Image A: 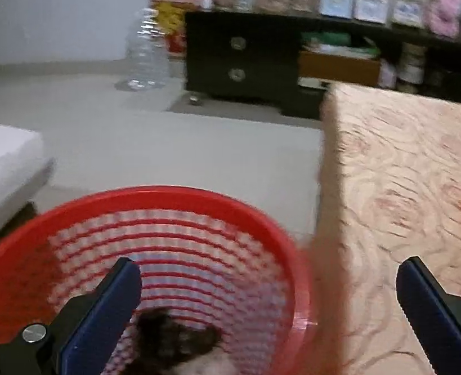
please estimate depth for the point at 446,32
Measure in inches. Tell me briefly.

Depth: 44.9 in.

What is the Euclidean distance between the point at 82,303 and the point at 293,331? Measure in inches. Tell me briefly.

Just about 3.8 in.

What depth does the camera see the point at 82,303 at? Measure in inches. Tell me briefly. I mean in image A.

I'd say 3.4 in.

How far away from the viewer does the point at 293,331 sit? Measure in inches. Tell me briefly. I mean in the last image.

The depth is 5.7 in.

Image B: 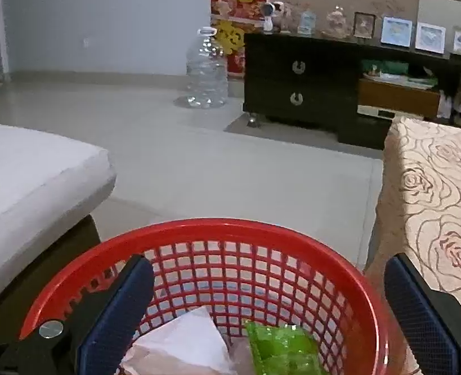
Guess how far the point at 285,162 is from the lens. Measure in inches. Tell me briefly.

Depth: 52.4 in.

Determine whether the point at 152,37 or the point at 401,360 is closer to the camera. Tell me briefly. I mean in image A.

The point at 401,360.

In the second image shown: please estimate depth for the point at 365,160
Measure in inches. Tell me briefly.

52.5 in or so.

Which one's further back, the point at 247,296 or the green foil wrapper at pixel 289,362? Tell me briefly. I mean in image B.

The point at 247,296 sits farther back.

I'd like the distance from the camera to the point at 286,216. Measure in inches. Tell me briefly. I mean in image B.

Somewhere near 41.4 in.

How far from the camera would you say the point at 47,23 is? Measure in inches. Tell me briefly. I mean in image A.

Looks like 79.3 in.

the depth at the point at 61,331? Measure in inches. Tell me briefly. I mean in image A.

Close to 2.9 in.

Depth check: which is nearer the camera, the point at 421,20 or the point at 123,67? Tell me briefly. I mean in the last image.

The point at 421,20, it seems.

